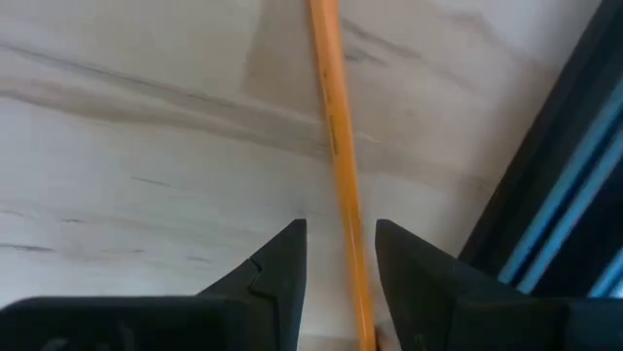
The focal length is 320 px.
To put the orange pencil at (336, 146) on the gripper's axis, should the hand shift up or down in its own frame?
up
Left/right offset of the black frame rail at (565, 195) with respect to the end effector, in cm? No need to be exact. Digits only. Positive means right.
10
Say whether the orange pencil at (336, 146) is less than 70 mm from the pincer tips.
yep
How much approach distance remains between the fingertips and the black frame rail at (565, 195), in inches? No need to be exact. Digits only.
1
